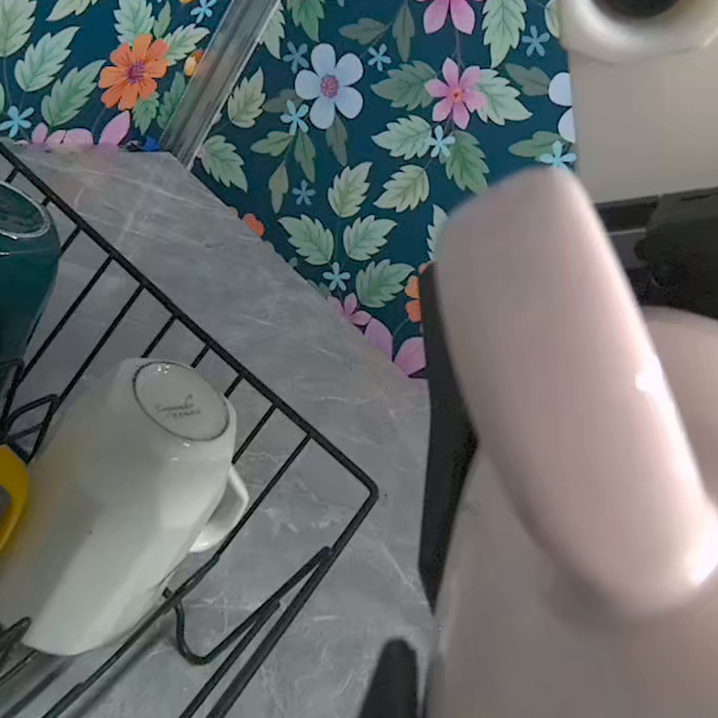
[request] Would a finger opening of 10 cm be too small for the white mug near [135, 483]? Format: JSON
[reply] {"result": false}
[request] With the wrist camera held in place, toward which side should the white mug be moved to centre it horizontally in the image? Format: JSON
[reply] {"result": "right"}
